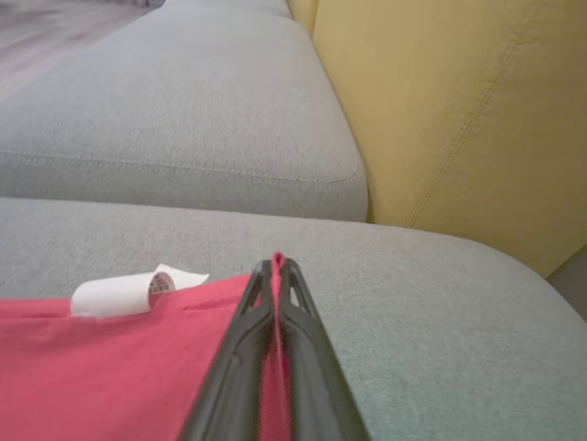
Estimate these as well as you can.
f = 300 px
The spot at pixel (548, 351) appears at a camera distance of 20.8 cm.
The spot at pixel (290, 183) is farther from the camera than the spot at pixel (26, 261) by 20.7 cm.
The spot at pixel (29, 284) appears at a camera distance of 16.1 cm.
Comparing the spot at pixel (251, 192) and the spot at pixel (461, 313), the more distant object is the spot at pixel (251, 192).
